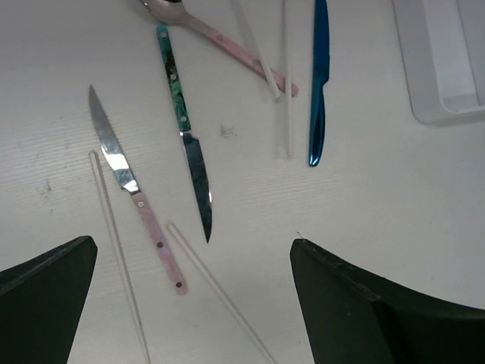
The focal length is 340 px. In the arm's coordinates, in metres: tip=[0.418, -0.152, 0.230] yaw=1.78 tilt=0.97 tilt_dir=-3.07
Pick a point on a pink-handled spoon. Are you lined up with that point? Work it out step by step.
Pink-handled spoon: at (166, 7)
Where the gripper would land, going straight down: (163, 237)
Gap right in the image ≈ -0.002 m
Gap up in the image ≈ 0.238 m
Image right, in the arm's axes = (cos(yaw), sin(yaw)) = (cos(1.78), sin(1.78)) = (-0.208, 0.978)
Image up, in the arm's axes = (-sin(yaw), cos(yaw)) = (-0.978, -0.208)
Move = gap right × image right + gap up × image up = -0.002 × (-0.208, 0.978) + 0.238 × (-0.978, -0.208) = (-0.232, -0.051) m
Goal = tip + move = (0.418, -0.152) + (-0.232, -0.051) = (0.186, -0.203) m
Length of the move = √((-0.232)² + (-0.051)²) = 0.238 m
Lined up (within 0.02 m)? 0.238 ≥ 0.02, so no
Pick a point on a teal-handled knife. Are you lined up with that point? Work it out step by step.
Teal-handled knife: at (194, 155)
Where the gripper would land, going straight down: (163, 237)
Gap right in the image ≈ 0.032 m
Gap up in the image ≈ 0.087 m
Image right, in the arm's axes = (cos(yaw), sin(yaw)) = (cos(1.78), sin(1.78)) = (-0.208, 0.978)
Image up, in the arm's axes = (-sin(yaw), cos(yaw)) = (-0.978, -0.208)
Move = gap right × image right + gap up × image up = 0.032 × (-0.208, 0.978) + 0.087 × (-0.978, -0.208) = (-0.092, 0.013) m
Goal = tip + move = (0.418, -0.152) + (-0.092, 0.013) = (0.326, -0.139) m
Length of the move = √((-0.092)² + 0.013²) = 0.093 m
Lined up (within 0.02 m)? 0.093 ≥ 0.02, so no
